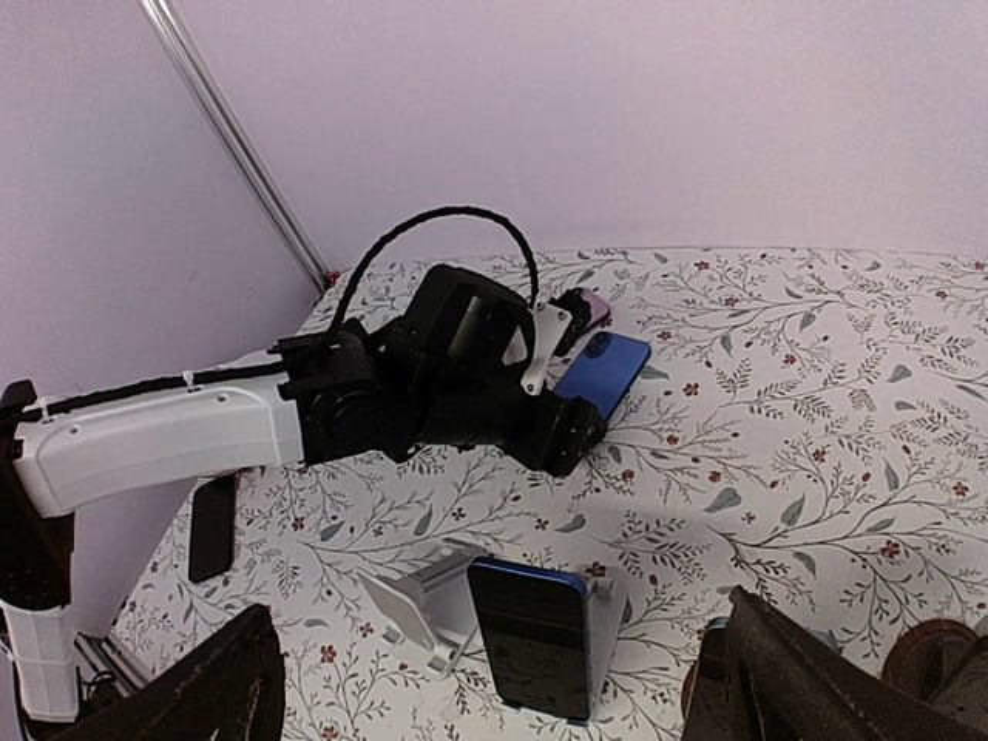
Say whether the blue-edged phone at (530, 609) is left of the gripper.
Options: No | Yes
No
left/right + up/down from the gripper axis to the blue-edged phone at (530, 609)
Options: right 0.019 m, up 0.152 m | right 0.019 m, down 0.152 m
right 0.019 m, down 0.152 m
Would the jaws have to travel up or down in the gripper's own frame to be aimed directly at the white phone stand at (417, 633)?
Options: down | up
down
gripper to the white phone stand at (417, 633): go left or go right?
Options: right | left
left
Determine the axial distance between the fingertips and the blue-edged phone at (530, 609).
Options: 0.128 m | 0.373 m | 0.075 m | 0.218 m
0.128 m
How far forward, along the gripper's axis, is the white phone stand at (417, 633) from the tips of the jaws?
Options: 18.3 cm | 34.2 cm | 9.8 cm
18.3 cm
